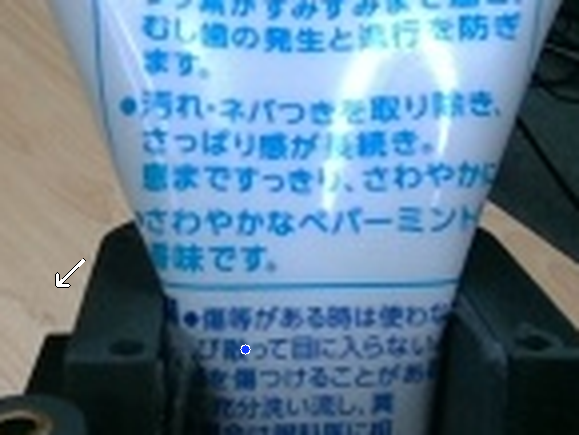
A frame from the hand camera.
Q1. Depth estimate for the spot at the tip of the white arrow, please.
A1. 39.9 cm

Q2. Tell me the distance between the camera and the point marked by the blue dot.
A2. 8.0 cm

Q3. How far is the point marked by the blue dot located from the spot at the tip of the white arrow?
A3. 33.6 cm

